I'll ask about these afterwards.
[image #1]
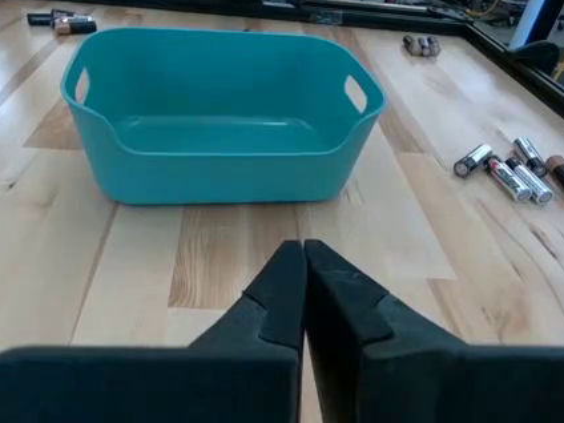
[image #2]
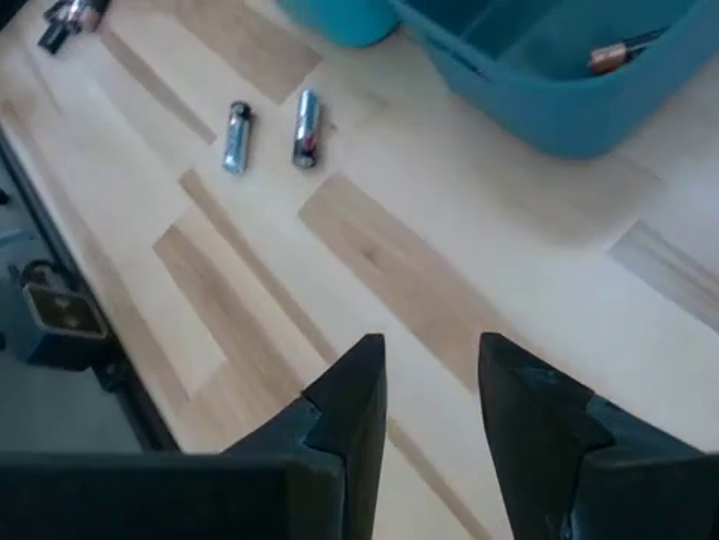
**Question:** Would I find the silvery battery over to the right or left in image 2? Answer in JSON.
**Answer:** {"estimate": "left"}

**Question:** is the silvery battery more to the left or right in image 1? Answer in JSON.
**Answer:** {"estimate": "right"}

